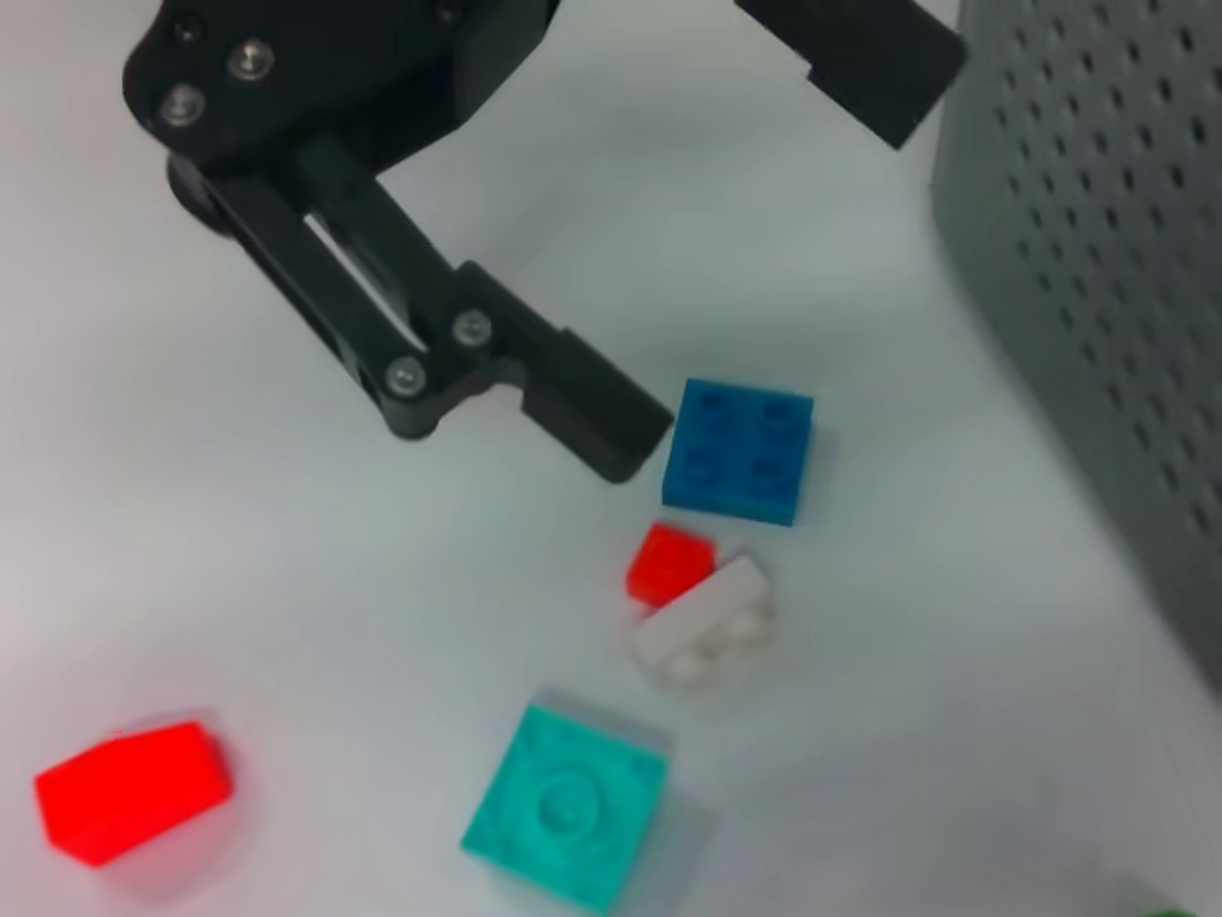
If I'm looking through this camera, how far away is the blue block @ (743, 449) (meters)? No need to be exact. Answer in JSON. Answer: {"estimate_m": 0.27}
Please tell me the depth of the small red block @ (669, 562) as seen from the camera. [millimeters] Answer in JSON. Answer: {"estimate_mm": 254}
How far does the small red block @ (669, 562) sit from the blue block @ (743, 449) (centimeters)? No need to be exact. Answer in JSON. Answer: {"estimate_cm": 3}
